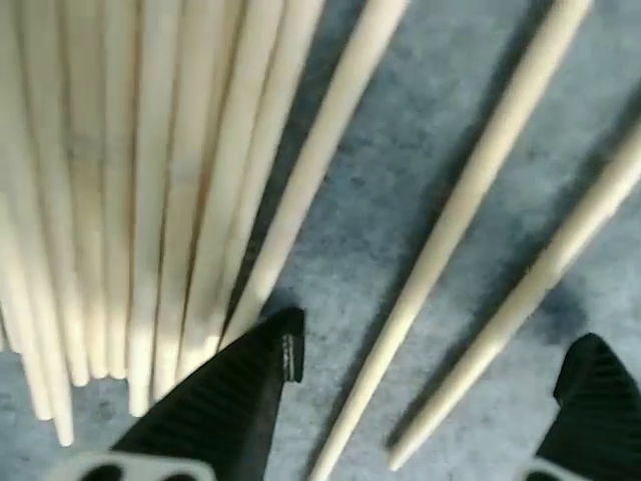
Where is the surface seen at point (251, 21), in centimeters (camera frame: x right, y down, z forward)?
(-1.4, -3.9, 8.0)

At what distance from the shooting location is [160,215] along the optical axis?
10.2cm

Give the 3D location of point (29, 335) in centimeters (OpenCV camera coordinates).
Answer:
(-7.8, 2.4, 11.8)

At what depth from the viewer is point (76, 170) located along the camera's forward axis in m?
0.099

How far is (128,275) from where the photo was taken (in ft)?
0.373

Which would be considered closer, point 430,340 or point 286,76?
point 286,76

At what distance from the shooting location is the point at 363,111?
3.56 inches

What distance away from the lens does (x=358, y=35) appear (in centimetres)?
8.1

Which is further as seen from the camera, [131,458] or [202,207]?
[202,207]

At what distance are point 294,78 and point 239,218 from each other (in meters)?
0.033

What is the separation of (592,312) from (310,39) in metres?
0.098

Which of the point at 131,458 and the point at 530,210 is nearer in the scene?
the point at 131,458

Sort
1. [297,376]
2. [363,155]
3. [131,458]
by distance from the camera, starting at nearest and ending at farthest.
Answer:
[131,458] < [363,155] < [297,376]

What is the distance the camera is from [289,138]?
94mm

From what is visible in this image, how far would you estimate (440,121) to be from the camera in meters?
0.092

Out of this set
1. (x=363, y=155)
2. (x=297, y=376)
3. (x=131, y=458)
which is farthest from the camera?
(x=297, y=376)

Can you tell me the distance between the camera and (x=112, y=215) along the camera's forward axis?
0.105 m

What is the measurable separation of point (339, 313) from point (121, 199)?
0.059 m

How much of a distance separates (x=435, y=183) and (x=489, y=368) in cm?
6.4

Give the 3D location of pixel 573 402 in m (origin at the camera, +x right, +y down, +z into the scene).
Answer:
(0.048, 0.032, 0.090)

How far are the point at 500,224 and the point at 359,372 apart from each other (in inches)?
2.32

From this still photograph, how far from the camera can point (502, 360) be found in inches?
5.10

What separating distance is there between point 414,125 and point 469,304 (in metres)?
0.051
